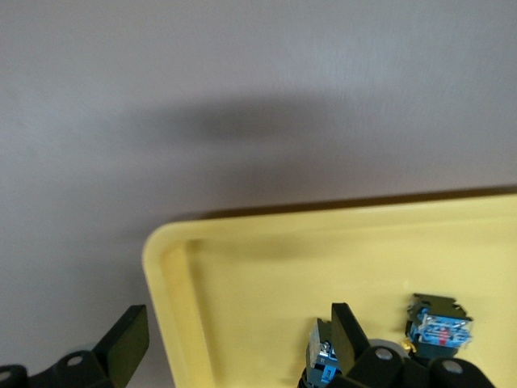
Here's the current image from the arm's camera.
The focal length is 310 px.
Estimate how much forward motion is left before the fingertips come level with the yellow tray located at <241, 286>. 0.11 metres
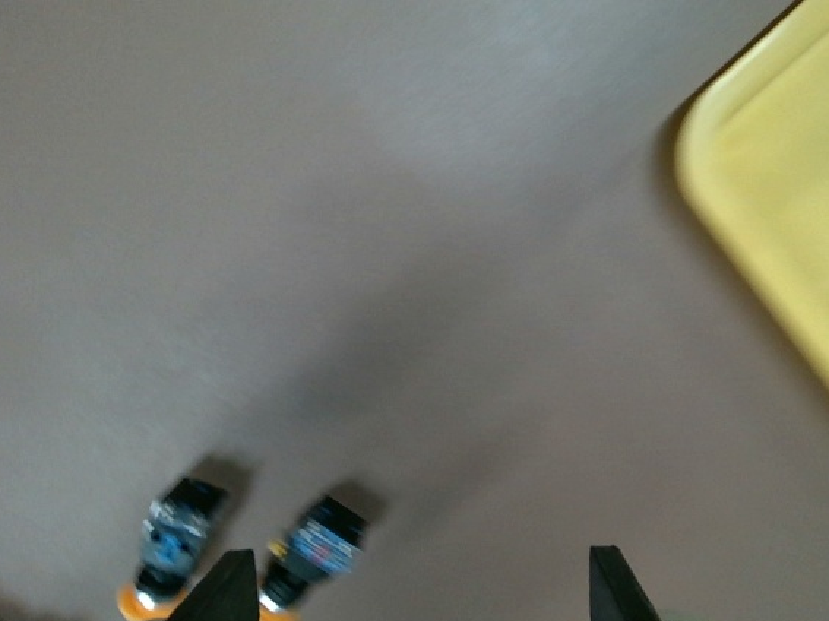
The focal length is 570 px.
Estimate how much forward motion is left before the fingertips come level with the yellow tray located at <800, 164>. 0.14 metres
